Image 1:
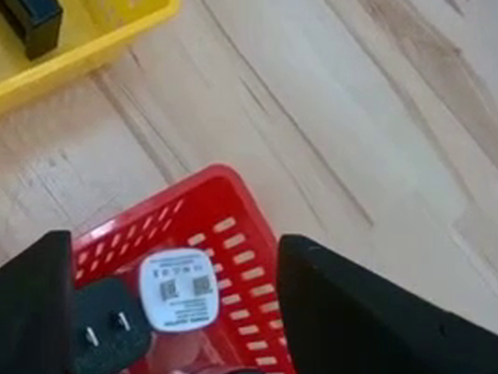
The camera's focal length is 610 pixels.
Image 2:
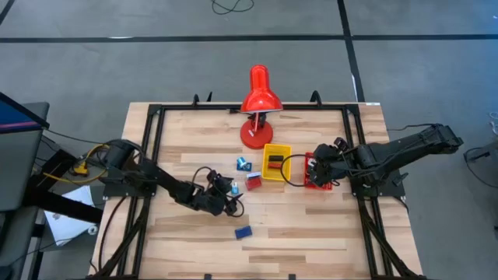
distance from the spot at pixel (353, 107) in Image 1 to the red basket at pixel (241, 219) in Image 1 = 0.12 m.
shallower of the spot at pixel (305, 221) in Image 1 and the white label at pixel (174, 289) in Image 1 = The white label at pixel (174, 289) in Image 1.
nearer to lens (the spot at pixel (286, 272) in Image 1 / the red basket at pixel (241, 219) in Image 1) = The spot at pixel (286, 272) in Image 1.
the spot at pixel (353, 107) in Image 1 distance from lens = 0.33 m.
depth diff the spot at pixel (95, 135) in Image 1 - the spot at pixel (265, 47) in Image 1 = -0.05 m.
